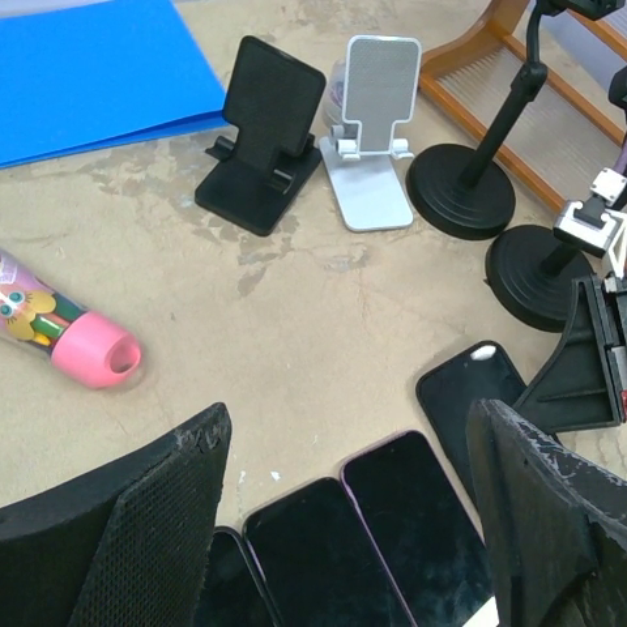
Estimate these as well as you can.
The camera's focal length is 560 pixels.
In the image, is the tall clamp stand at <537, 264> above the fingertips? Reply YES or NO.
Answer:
YES.
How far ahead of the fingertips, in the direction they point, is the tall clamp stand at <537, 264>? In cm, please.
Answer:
Looking down the gripper's axis, the fingertips are behind the tall clamp stand at <537, 264> by 30.6 cm.
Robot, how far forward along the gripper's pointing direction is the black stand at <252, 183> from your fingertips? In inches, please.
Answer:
The along-axis distance from the fingertips to the black stand at <252, 183> works out to 12.7 in.
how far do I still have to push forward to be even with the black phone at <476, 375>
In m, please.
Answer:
In the gripper's forward direction, the gap from the tips to the black phone at <476, 375> measures 0.188 m.
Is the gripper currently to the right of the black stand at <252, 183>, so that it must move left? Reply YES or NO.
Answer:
YES.
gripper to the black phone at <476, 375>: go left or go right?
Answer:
To line up with the black phone at <476, 375>, the gripper must shift right.
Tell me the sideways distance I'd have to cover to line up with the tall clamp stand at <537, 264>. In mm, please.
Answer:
For the fingers to line up with the tall clamp stand at <537, 264>, the hand should shift 145 mm to the right.
